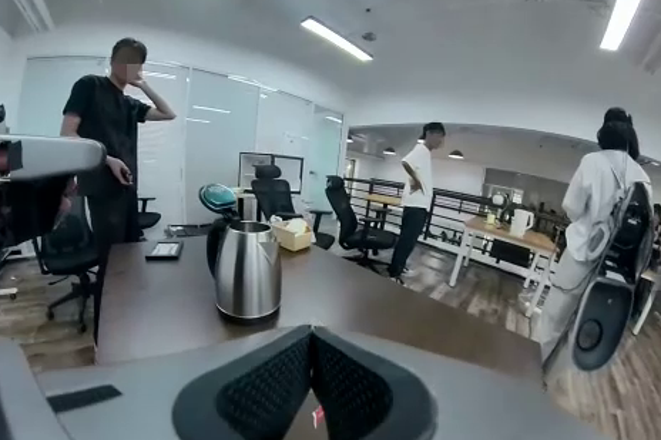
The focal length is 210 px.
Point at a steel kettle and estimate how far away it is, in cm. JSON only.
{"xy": [244, 269], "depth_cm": 42.0}
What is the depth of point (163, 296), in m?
0.470
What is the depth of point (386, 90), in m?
3.774
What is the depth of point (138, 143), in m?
2.202
